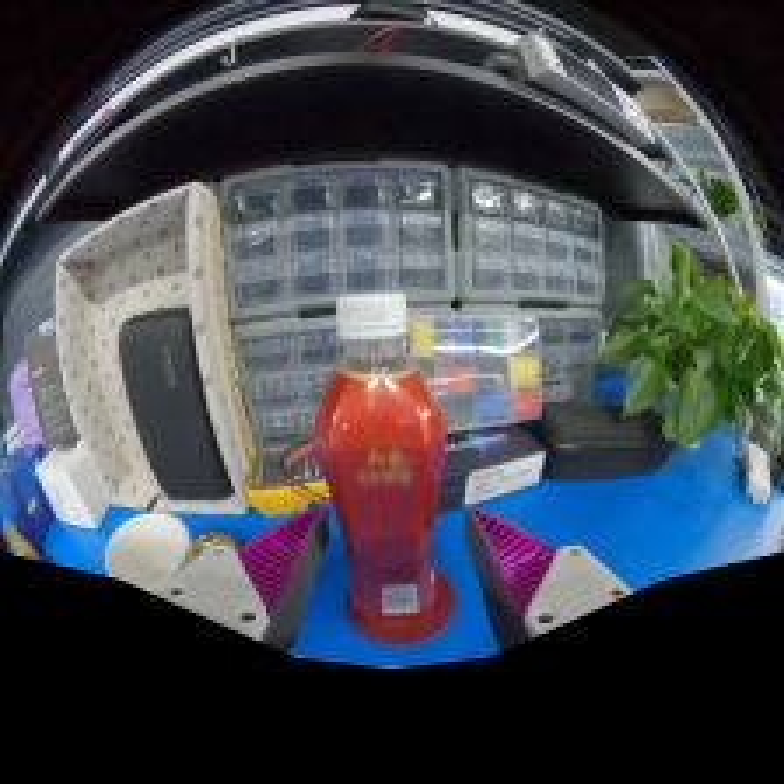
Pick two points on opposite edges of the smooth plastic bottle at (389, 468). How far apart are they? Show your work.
Physical span ≈ 5.1 cm
Edge pixels: (324, 471), (443, 466)
Apparent span = √((443 − 324)² + (471 − 466)²) = 119 px
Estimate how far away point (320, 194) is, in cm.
28.8
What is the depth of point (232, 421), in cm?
28.1
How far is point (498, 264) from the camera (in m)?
0.357
